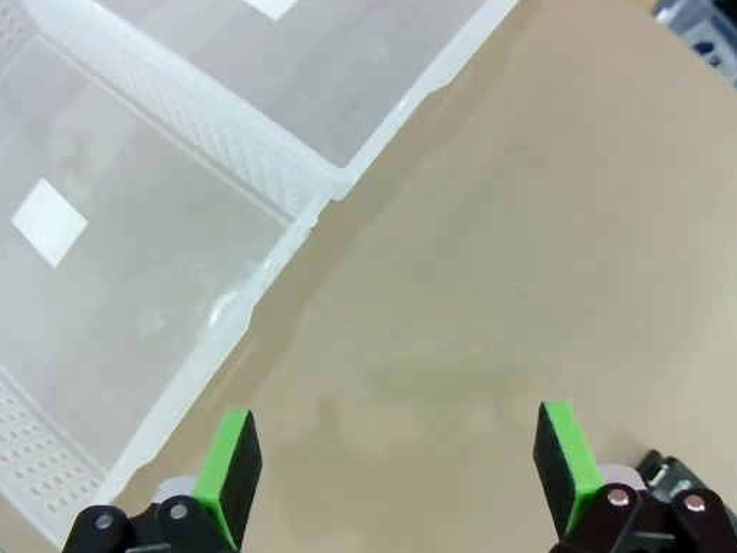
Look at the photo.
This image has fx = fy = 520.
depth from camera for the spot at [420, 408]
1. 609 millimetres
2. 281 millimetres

2

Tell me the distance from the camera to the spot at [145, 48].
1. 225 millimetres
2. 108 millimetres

1

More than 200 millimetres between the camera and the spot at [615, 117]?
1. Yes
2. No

1

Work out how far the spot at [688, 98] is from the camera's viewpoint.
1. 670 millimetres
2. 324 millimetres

2

